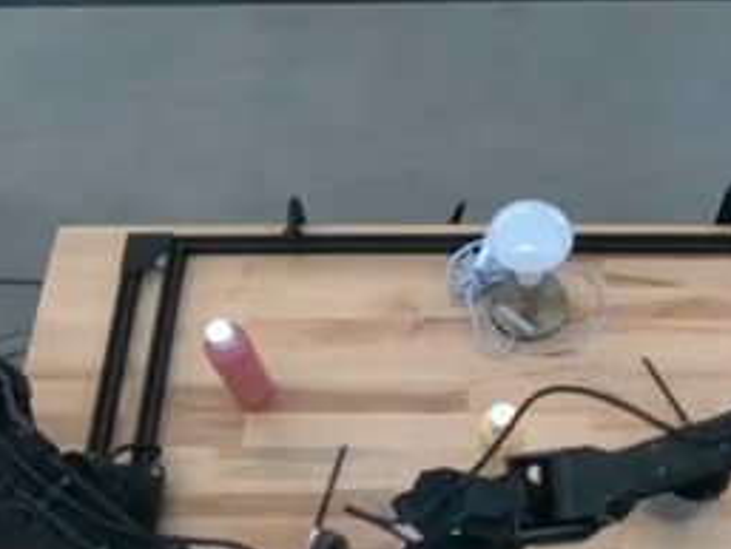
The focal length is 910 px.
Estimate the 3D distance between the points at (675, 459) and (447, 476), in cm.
19.4
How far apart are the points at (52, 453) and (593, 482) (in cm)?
42.5
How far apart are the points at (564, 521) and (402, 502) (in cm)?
19.0
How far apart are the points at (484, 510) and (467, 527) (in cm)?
2.1
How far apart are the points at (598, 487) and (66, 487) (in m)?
0.417
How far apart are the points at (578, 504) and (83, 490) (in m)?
0.392
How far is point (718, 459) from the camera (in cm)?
71.4
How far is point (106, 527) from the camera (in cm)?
69.3
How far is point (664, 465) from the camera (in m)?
0.740
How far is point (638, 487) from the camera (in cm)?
75.9
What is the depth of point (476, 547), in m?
0.844
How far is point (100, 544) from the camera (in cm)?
69.2
